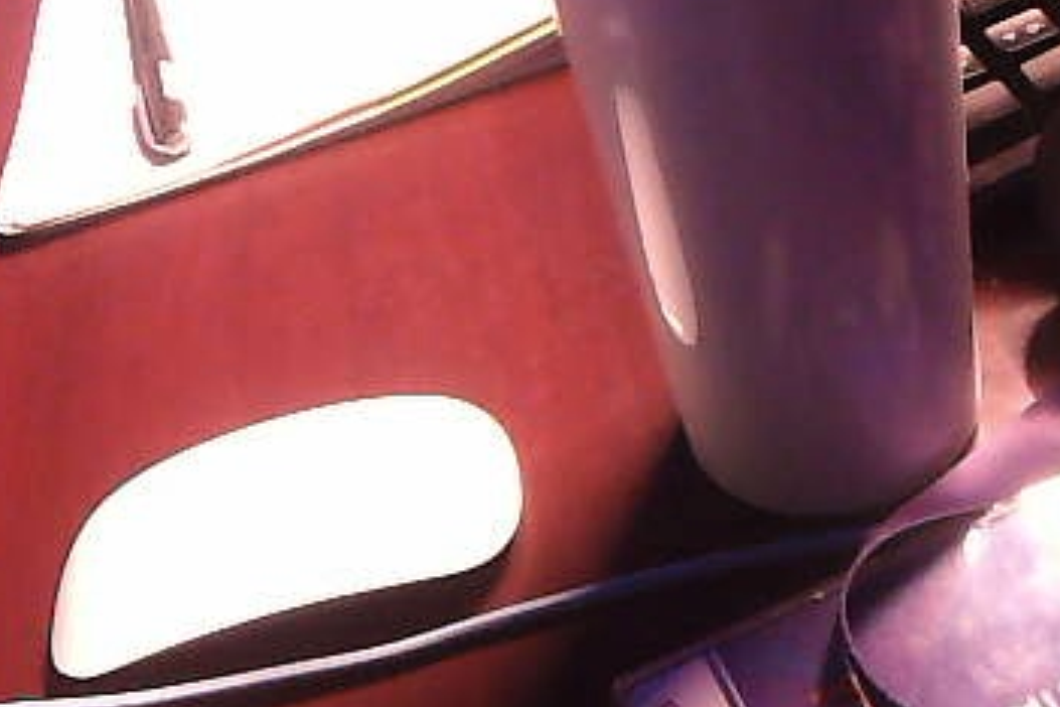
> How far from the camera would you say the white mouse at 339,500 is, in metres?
0.313
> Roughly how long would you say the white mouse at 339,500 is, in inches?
4.4
